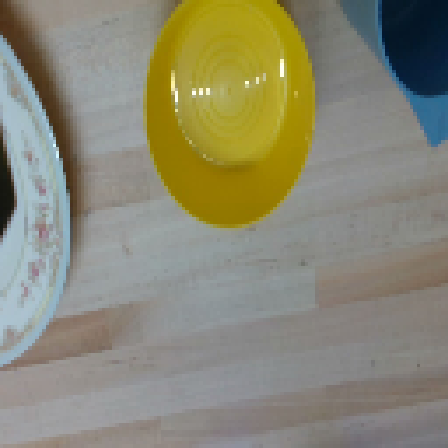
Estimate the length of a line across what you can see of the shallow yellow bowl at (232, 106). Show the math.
True size ~ 11.8 cm
Opposite edges: (148, 113), (313, 113)
Size in the image = 313 - 148 = 165 px
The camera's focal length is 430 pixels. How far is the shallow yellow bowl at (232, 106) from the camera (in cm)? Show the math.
Distance from the camera = focal length * true size / size in the image = 430 * 11.8 / 165 = 30.8 cm
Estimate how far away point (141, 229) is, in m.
0.371
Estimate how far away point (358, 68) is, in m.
0.323
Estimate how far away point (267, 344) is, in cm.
41.8
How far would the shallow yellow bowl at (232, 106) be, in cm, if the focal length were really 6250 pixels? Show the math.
Distance from the camera = focal length * true size / size in the image = 6250 * 11.8 / 165 = 447.0 cm
